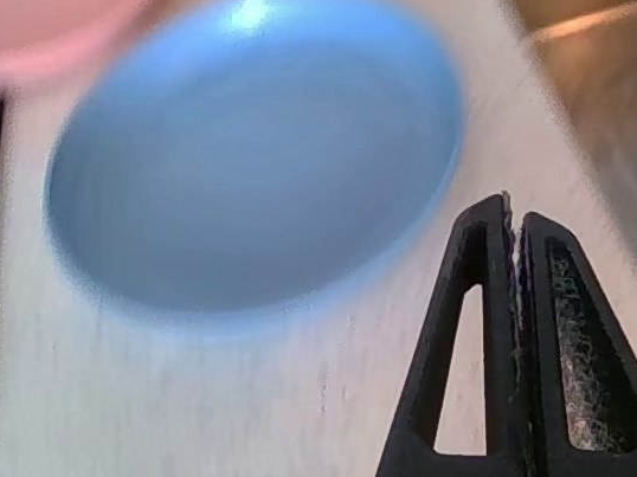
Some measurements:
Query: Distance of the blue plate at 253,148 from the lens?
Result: 39.2 cm
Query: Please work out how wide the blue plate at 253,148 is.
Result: 20.0 cm
